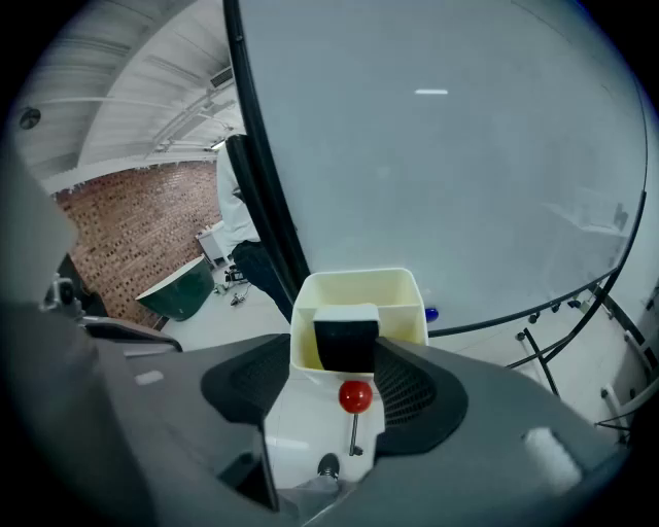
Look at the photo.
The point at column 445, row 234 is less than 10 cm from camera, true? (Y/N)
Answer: N
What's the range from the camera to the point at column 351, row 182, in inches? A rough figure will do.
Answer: 5 in.
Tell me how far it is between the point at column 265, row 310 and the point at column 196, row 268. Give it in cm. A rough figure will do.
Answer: Roughly 133 cm.
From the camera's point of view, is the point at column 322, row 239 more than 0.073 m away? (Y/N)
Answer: Y
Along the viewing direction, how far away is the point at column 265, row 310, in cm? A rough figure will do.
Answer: About 147 cm from the camera.
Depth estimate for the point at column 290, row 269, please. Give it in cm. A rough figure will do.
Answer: 18 cm, roughly.
